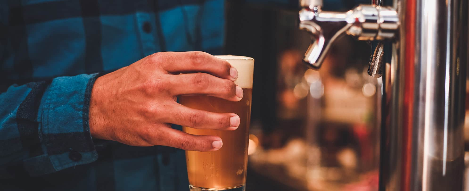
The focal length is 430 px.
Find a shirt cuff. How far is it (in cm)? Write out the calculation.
Pixel: (68, 121)
Edges: (67, 167), (70, 76)
Span in pixels = √((70 − 67)² + (167 − 76)²) = 91 px
Physical span ≈ 10.5 cm
Distance = focal length × physical span / span in pixels = 430 × 10.5 / 91 = 49.6 cm
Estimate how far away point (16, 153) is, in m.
0.523
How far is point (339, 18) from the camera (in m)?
0.339
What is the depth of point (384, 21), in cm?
33.9
